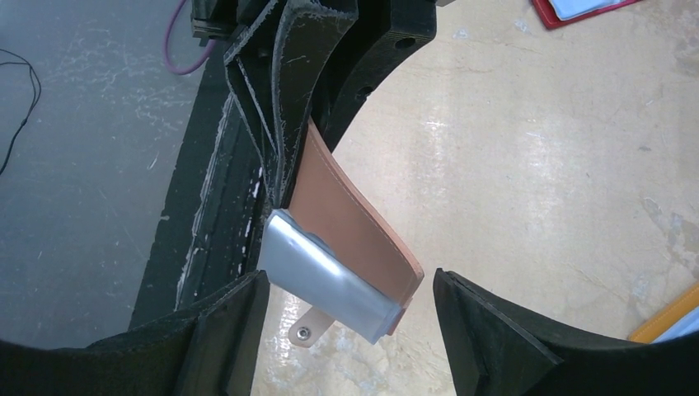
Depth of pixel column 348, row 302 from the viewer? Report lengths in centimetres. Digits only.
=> 19.3
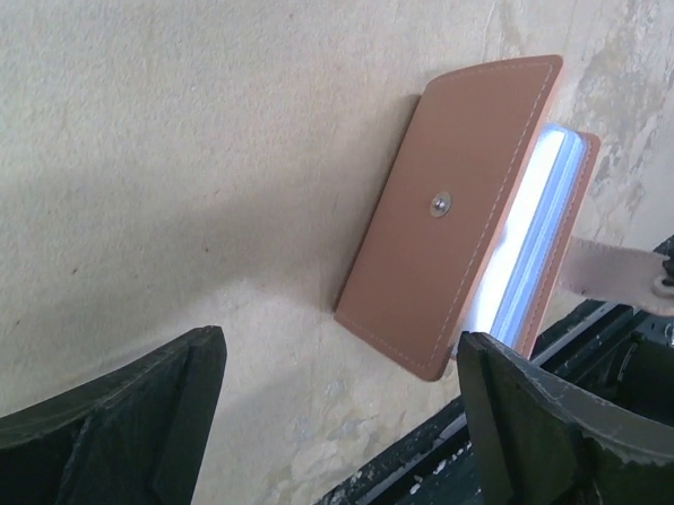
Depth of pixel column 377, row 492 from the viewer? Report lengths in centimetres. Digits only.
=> 25.5
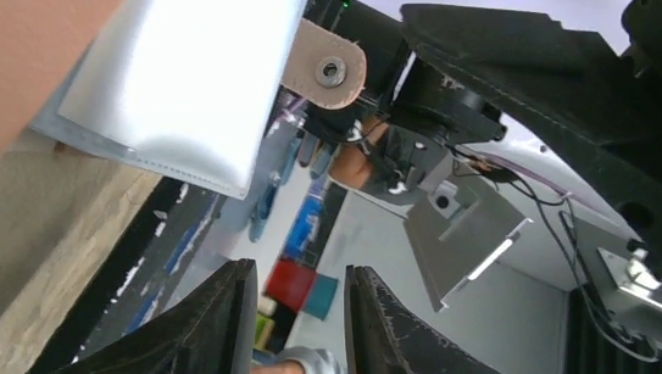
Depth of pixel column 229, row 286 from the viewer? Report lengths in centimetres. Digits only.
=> 12.9
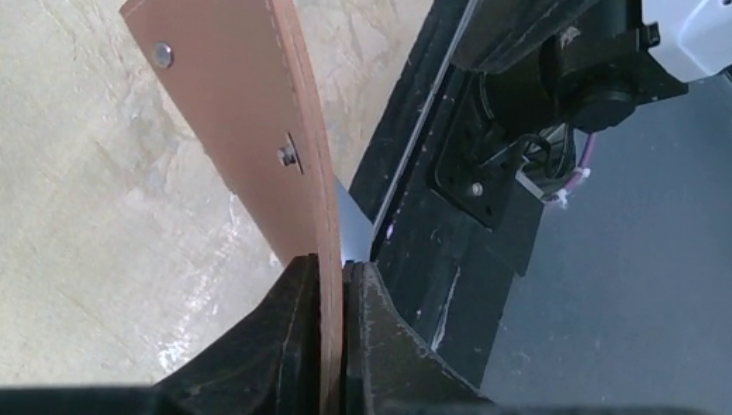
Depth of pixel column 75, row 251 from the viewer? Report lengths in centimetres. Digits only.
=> 28.6
